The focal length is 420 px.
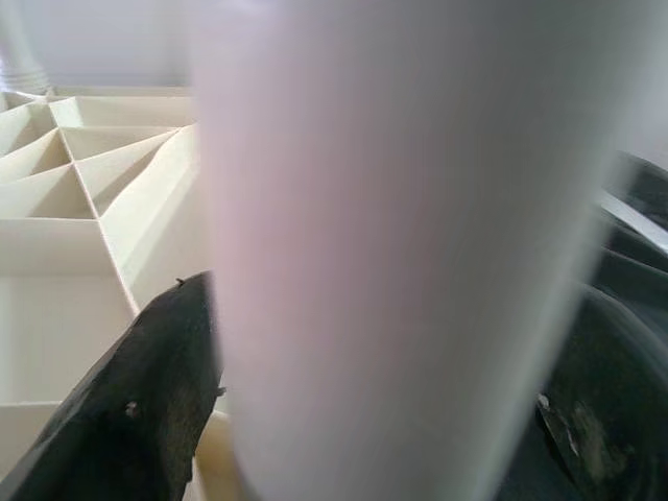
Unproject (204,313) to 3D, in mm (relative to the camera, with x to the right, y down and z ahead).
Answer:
(-22, 12, 73)

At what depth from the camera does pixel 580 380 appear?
71 millimetres

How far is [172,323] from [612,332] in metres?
0.07

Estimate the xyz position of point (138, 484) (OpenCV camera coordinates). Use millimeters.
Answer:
(-28, 35, 61)

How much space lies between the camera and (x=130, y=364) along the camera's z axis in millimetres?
61

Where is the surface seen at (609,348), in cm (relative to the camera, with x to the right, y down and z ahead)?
(4.5, 1.7, 6.9)

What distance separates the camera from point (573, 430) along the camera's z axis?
0.07 metres

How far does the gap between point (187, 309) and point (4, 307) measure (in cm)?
18.6

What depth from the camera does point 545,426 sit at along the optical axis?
7.9cm

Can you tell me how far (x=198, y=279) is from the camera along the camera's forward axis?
7.9 centimetres

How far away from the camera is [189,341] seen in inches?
2.76

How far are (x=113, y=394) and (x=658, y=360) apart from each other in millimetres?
79

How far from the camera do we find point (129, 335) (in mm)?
66

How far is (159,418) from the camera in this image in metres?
0.06

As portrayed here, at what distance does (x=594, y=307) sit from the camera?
7.2 cm
